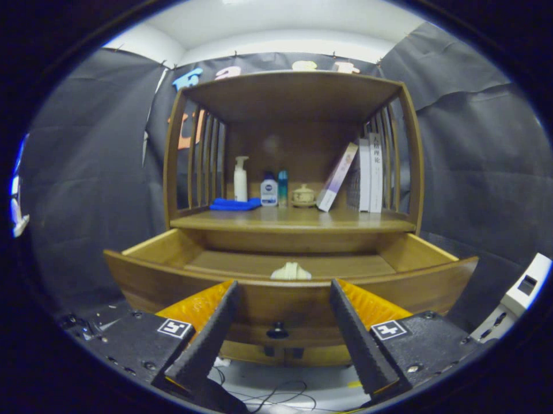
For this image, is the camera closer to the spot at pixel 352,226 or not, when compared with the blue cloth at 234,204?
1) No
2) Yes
2)
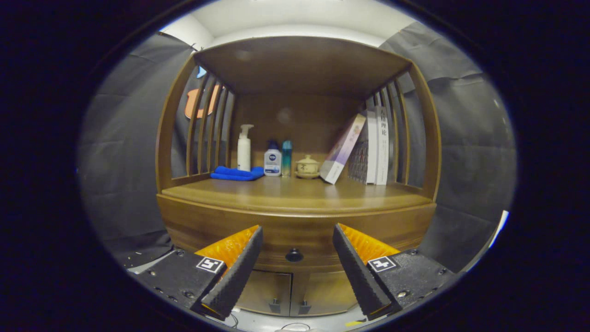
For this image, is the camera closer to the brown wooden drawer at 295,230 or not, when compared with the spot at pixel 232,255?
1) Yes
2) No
2)
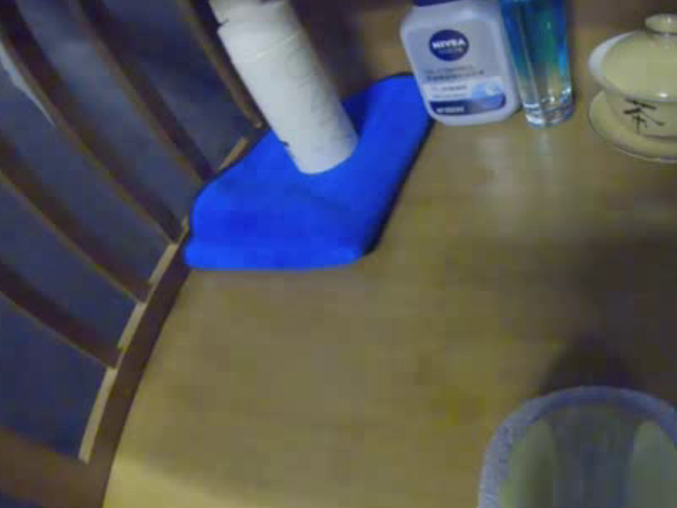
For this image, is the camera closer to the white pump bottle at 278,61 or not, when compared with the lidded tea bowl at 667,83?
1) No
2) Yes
1)
